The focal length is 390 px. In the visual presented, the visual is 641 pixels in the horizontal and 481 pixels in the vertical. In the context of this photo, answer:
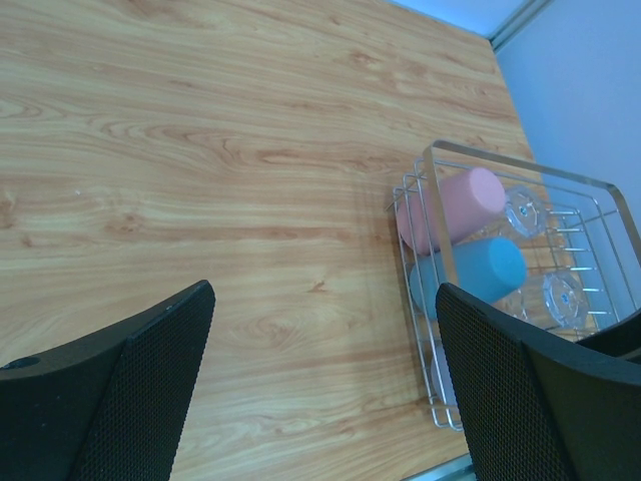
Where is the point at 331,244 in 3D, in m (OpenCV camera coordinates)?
(0.004, 0.001, 0.449)

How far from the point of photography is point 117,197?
0.354 meters

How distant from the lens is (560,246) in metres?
0.664

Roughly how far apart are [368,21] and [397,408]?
0.583 m

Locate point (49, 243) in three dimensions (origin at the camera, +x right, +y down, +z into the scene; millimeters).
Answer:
(-227, 0, 316)

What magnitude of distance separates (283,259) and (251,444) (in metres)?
0.176

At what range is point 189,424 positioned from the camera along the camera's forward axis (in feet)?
1.047

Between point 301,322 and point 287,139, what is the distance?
0.717 feet

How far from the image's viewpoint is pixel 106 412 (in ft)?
0.261

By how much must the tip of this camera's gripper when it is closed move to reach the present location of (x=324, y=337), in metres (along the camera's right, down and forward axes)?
(-0.002, 0.076, 0.255)

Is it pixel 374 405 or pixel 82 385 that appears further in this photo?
pixel 374 405

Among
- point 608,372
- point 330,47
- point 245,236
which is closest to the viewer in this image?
point 608,372

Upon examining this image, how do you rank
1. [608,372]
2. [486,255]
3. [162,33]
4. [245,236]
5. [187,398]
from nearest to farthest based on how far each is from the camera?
1. [608,372]
2. [187,398]
3. [486,255]
4. [245,236]
5. [162,33]

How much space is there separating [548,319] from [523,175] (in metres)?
0.359

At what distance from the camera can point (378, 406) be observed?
40.6 centimetres

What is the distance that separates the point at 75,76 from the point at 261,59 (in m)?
0.215

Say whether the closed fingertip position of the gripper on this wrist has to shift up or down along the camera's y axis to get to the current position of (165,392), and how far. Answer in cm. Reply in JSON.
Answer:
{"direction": "down", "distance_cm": 2.1}

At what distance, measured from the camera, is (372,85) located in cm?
58.1

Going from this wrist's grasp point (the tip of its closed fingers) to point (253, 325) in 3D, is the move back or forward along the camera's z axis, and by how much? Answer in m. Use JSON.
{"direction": "forward", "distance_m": 0.224}

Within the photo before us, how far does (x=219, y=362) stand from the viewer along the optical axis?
34.7 cm

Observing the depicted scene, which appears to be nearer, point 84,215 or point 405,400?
point 84,215

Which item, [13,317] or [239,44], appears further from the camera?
[239,44]

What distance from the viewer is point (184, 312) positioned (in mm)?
123

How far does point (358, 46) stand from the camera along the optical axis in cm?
60.0

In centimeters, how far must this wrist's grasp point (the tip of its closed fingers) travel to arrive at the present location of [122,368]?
7.8

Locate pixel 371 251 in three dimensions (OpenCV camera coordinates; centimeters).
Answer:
(5.3, 0.9, 47.2)

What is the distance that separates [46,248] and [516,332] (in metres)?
0.351
